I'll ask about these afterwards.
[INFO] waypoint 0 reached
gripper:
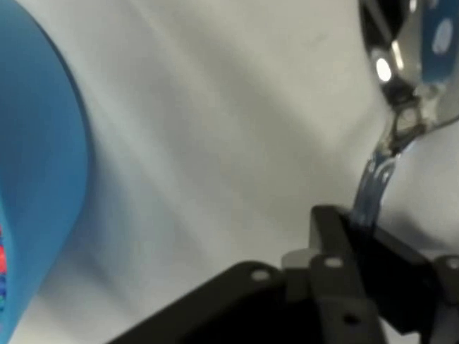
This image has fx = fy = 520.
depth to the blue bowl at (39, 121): 16.3 centimeters
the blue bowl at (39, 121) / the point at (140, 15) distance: 4.9 centimeters
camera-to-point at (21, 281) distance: 15.4 centimeters
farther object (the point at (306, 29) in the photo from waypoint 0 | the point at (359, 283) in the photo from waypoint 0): The point at (306, 29) in the photo from waypoint 0
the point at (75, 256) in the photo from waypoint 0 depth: 23.7 centimeters
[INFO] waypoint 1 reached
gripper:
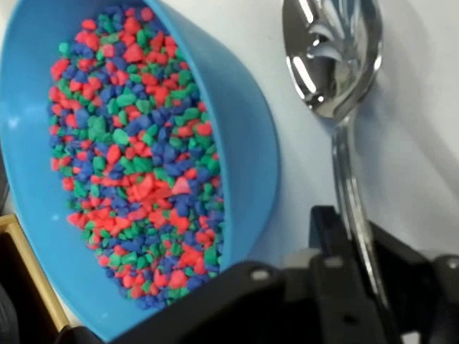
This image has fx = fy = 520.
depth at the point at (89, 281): 28.5 centimeters
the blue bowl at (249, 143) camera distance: 20.1 centimeters
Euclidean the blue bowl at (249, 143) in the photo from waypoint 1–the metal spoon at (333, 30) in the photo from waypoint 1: 5.2 centimeters
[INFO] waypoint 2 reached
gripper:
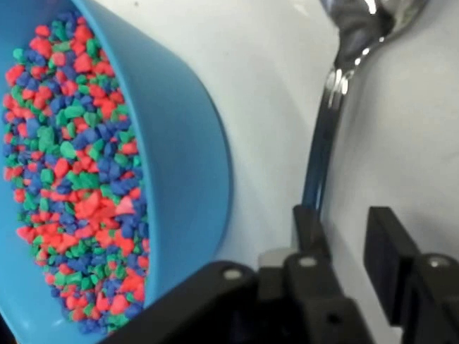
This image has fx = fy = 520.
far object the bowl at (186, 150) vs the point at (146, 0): The point at (146, 0)
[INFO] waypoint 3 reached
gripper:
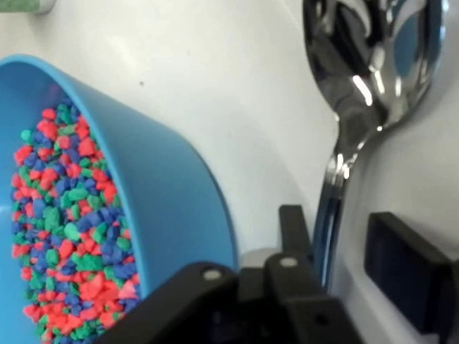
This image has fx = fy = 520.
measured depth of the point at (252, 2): 20.3 centimeters
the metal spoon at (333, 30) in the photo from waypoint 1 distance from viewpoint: 18.9 centimeters
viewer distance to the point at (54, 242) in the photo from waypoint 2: 26.6 centimeters
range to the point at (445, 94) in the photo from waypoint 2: 15.8 centimeters
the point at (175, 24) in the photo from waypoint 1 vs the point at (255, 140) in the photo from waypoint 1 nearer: The point at (175, 24) in the photo from waypoint 1
